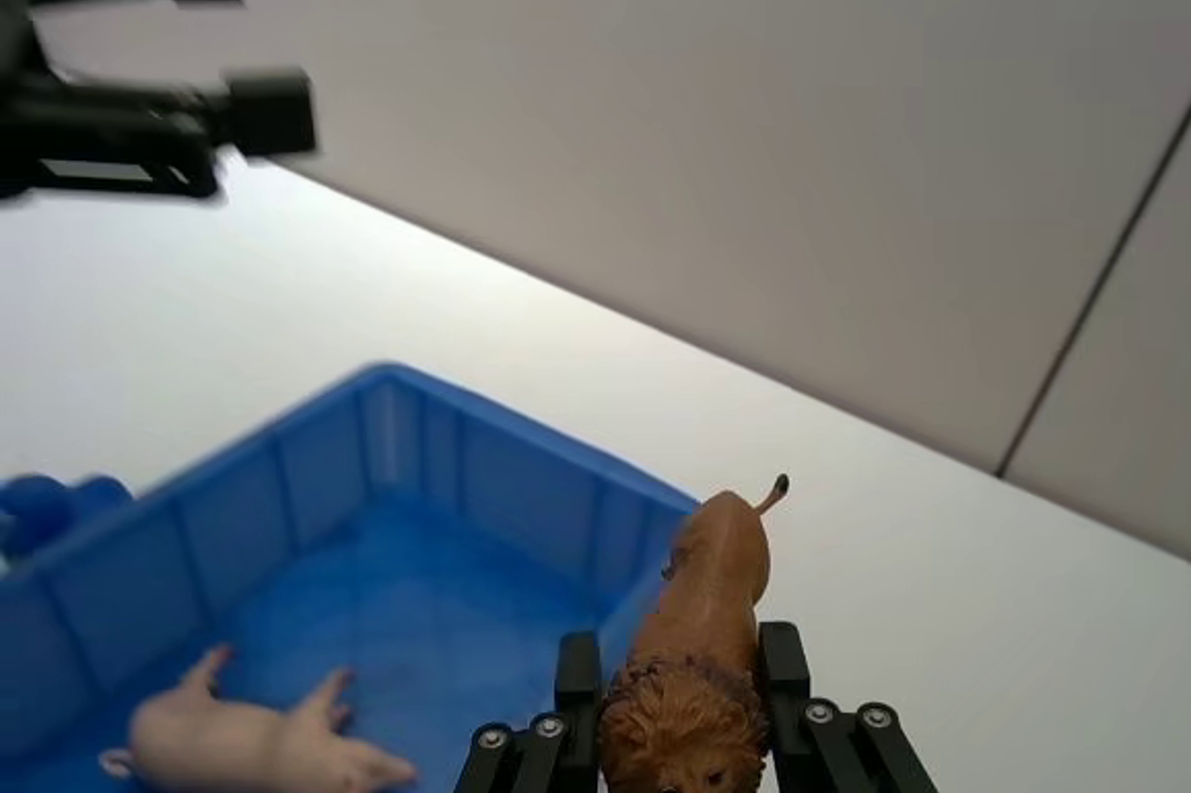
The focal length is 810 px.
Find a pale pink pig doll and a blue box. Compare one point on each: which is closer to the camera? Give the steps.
Pale pink pig doll: at (198, 746), depth ≈ 26.6 cm
Blue box: at (404, 532), depth ≈ 39.5 cm
Comparison: 26.6 < 39.5
Closer to the camera: pale pink pig doll
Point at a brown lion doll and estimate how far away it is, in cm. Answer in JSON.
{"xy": [685, 728], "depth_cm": 14.7}
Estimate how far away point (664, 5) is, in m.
0.493
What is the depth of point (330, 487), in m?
0.376
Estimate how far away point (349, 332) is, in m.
0.532
